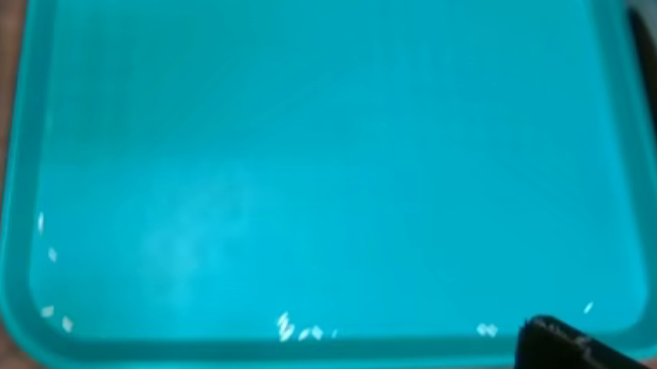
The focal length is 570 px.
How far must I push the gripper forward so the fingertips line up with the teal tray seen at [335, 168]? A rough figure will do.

About 224 millimetres

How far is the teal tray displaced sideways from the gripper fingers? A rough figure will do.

Right 51 millimetres

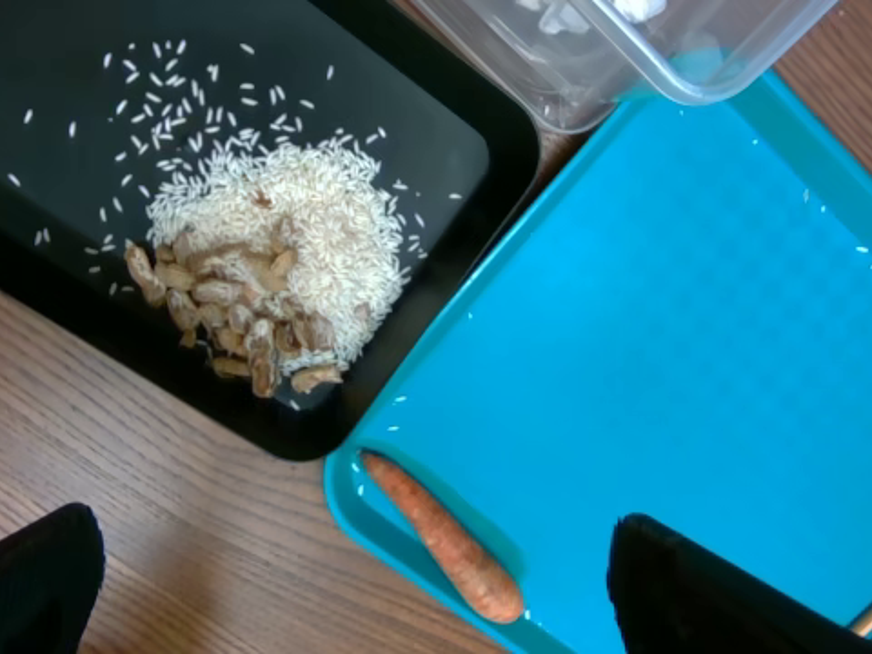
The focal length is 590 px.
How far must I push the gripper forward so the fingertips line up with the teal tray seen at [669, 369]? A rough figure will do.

About 202 millimetres

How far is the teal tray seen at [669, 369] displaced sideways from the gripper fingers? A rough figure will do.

Right 167 millimetres

